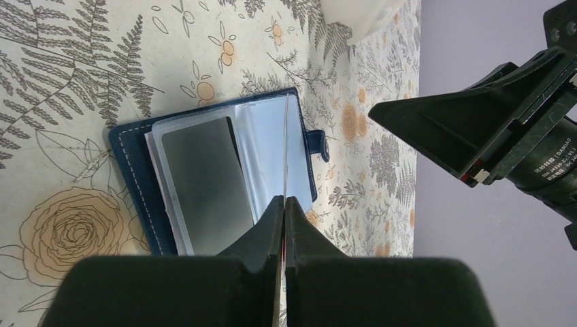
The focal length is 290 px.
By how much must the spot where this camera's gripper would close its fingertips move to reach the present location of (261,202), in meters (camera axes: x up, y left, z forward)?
(-0.006, 0.018, 0.054)

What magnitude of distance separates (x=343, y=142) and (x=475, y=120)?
14.8 cm

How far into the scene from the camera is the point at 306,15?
0.27 meters

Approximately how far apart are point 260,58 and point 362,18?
4.75 inches

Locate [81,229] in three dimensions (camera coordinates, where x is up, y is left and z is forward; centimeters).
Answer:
(-2.7, 8.8, 12.2)

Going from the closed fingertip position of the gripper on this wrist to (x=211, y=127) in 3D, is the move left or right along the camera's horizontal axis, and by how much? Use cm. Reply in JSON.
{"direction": "left", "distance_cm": 4.2}

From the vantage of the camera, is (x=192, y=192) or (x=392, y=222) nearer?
(x=192, y=192)

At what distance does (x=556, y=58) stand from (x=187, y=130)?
0.23 metres

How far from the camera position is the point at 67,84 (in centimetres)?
11.8

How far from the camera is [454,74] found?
0.68m

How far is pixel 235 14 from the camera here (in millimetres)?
195

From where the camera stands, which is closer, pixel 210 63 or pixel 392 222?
pixel 210 63

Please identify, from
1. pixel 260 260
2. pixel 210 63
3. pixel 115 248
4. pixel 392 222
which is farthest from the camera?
pixel 392 222

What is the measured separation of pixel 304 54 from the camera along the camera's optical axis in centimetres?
26.6

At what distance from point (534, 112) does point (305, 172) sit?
166mm

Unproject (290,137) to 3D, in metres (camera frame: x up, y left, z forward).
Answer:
(0.023, -0.001, 0.231)

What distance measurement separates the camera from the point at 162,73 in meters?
0.15

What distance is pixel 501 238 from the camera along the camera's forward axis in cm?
59.6

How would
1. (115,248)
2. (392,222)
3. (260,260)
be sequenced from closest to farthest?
(260,260), (115,248), (392,222)

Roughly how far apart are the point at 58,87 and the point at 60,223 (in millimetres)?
54

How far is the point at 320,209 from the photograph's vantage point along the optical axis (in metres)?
0.29

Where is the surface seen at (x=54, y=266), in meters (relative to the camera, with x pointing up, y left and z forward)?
(-0.039, 0.094, 0.115)

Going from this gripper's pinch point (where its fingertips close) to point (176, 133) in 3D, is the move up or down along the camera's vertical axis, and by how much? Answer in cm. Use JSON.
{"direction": "up", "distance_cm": 3.5}

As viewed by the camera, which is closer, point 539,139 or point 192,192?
point 192,192

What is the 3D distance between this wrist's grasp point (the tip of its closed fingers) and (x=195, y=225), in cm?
4.9

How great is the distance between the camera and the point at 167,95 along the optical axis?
155mm

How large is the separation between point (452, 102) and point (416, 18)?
54.8cm
